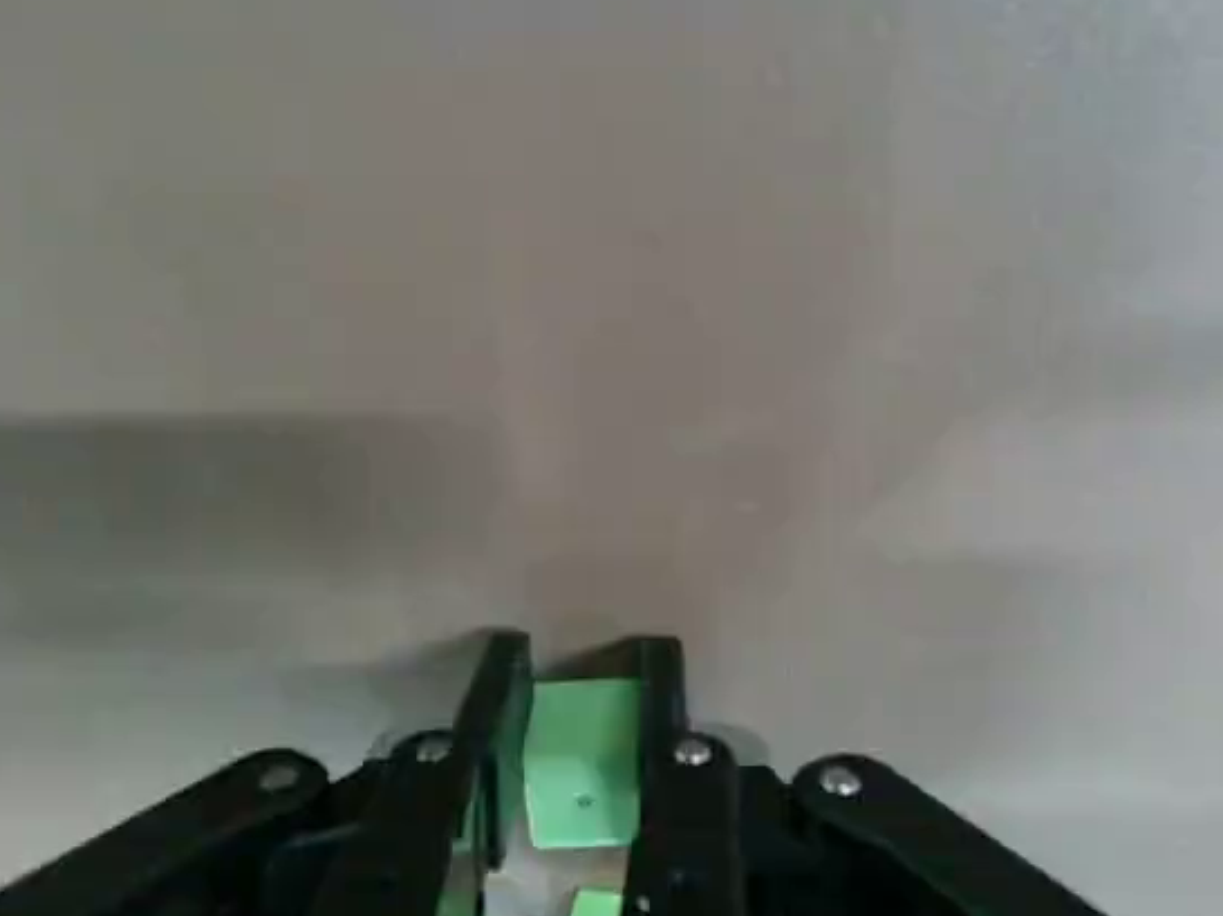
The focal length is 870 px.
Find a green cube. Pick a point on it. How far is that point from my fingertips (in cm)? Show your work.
Where the fingertips would meet: at (589, 684), depth ≈ 15.6 cm
Green cube: at (583, 782), depth ≈ 14.0 cm
Forward = object depth − fingertip depth = 14.0 − 15.6 = -1.6 cm
Right of the fingertips ≈ 0.0 cm
Down from the fingertips ≈ 1.1 cm
Total distance = √(forward² + right² + down²) = √((-1.6)² + 0.0² + 1.1²) = 1.9 cm
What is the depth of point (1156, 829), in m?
0.149
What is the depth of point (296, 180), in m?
0.127
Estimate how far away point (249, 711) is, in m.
0.161
